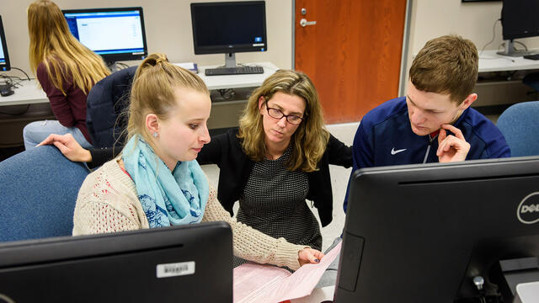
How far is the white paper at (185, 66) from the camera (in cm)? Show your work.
Endpoints: (174, 64), (194, 63)
Actual size: about 16.9 cm
Apparent size = sqrt((194 - 174)^2 + (64 - 63)^2) = 20 px
Focal length: about 380 px
Distance from the camera = focal length * actual size / apparent size = 380 * 16.9 / 20 = 321.1 cm
